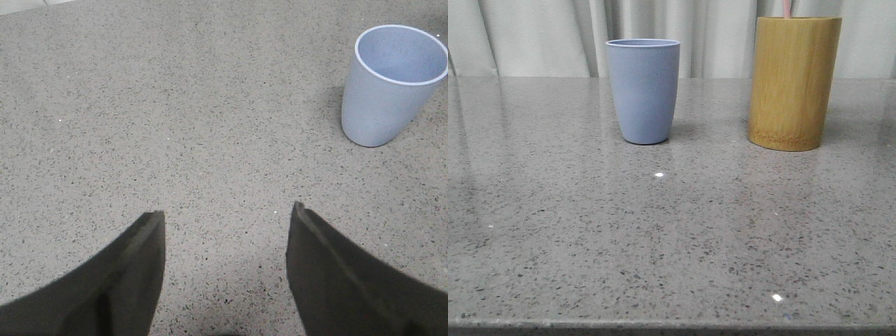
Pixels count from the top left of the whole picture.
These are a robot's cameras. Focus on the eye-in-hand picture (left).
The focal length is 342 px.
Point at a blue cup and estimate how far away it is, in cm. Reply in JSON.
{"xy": [392, 87], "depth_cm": 28.2}
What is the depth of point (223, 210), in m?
0.34
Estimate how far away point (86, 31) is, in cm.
50.8
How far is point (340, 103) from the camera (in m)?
0.41
